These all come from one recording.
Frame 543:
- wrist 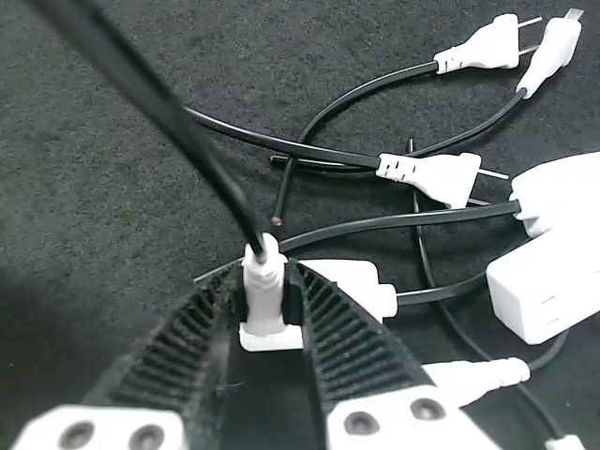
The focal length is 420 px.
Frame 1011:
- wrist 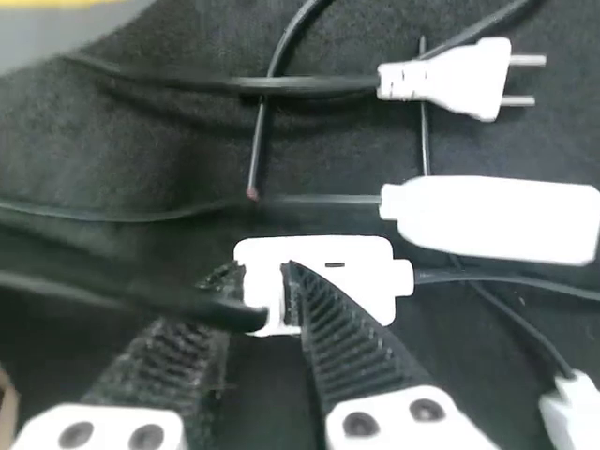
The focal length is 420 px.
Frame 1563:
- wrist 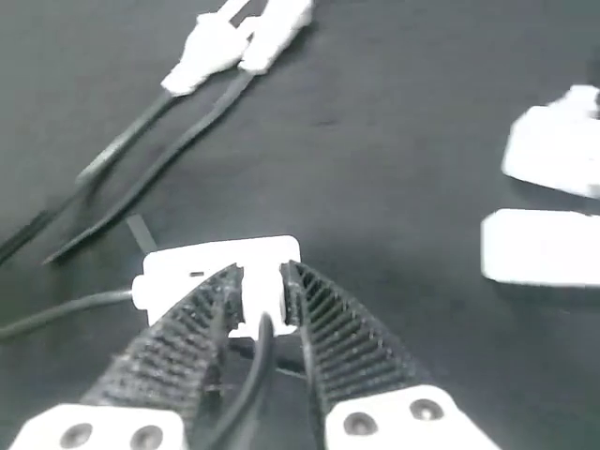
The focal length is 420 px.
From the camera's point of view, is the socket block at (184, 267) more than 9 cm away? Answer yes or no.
yes
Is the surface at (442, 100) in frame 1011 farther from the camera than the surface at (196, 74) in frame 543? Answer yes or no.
no
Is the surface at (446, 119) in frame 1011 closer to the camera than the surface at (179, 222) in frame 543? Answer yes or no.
yes
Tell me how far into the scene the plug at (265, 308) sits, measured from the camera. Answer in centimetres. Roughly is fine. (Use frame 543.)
approx. 13 cm
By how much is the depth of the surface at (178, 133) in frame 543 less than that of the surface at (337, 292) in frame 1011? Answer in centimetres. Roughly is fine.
4 cm
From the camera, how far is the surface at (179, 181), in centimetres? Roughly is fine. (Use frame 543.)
approx. 18 cm
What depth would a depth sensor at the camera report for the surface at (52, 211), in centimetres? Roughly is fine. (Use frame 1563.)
approx. 20 cm
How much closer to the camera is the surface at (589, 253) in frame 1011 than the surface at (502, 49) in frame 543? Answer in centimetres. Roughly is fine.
8 cm
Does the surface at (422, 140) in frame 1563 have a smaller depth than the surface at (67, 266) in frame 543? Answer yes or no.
no
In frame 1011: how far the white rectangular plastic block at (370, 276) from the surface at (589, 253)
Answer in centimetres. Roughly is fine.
approx. 6 cm
